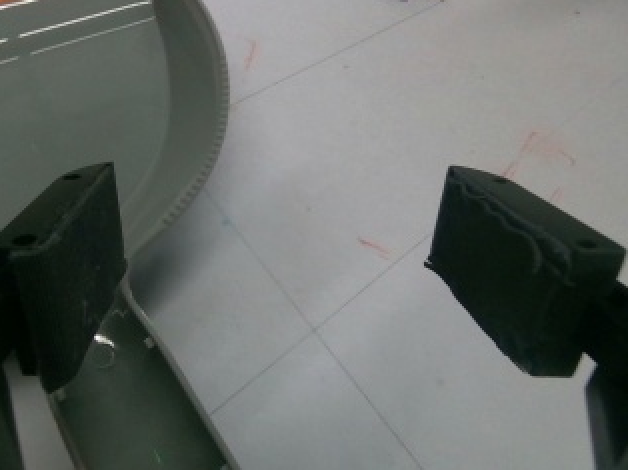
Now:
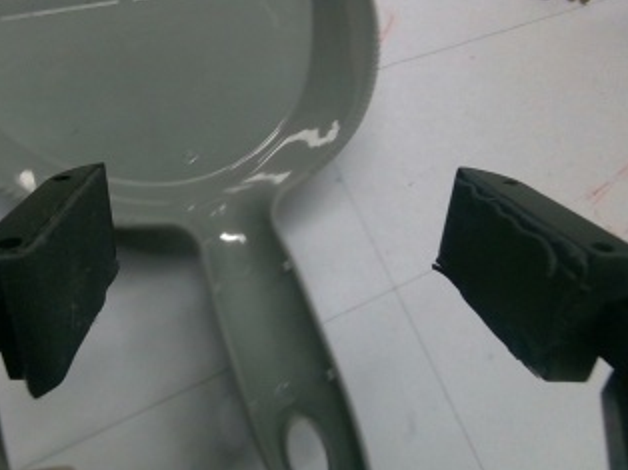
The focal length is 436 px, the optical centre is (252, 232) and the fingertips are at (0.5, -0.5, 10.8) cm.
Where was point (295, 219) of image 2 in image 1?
[178, 278]
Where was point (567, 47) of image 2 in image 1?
[437, 40]
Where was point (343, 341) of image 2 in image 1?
[263, 410]
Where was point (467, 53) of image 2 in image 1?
[339, 63]
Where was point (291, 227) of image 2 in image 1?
[171, 290]
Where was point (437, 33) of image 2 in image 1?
[304, 49]
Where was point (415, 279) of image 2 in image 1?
[334, 313]
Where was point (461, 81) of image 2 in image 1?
[339, 91]
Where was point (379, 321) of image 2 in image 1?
[302, 373]
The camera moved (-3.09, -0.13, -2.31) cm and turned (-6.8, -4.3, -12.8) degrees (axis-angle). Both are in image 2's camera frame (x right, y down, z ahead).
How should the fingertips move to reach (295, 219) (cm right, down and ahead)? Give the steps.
In image 1: (178, 278)
Lens distortion: small
Corrected for the turn = (178, 278) rotated by (6.8, 4.3, 12.8) degrees = (209, 213)
Disparity in x = 209 - 295 = -86 px
Pixels from centre = 209 - 252 = -43 px
Depth = (focal length * move right - pixels from centre * move ahead) / disparity = (436 * (-3.09) - (-43) * (-2.31)) / (-86) = (-1347.24 - 99.33) / (-86) = -1446.57 / (-86) = 16.8 cm
Right of the camera = (x - centre x) * depth / focal length = (295 - 252) * 16.8 / 436 = 1.7 cm
Down from the camera = (y - centre y) * depth / focal length = (219 - 232) * 16.8 / 436 = -0.5 cm
Offset = (right, down, depth) - fingertips = (1.7, -0.5, 16.8) - (0.5, -0.5, 10.8) = (1.2, 0.0, 6.0) cm
Between the fingers? no
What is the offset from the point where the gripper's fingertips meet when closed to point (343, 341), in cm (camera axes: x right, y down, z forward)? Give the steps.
In image 1: (263, 410)
Lens distortion: small
Corrected for the turn = (263, 410) rotated by (6.8, 4.3, 12.8) degrees = (262, 354)
Disparity in x = 262 - 343 = -81 px
Pixels from centre = 262 - 252 = 10 px
Depth = (focal length * move right - pixels from centre * move ahead) / disparity = (436 * (-3.09) - 10 * (-2.31)) / (-81) = (-1347.24 - (-23.1)) / (-81) = -1324.14 / (-81) = 16.3 cm
Right of the camera = (x - centre x) * depth / focal length = (343 - 252) * 16.3 / 436 = 3.4 cm
Down from the camera = (y - centre y) * depth / focal length = (341 - 232) * 16.3 / 436 = 4.1 cm
Offset = (right, down, depth) - fingertips = (3.4, 4.1, 16.3) - (0.5, -0.5, 10.8) = (2.9, 4.6, 5.5) cm
Between the fingers? no
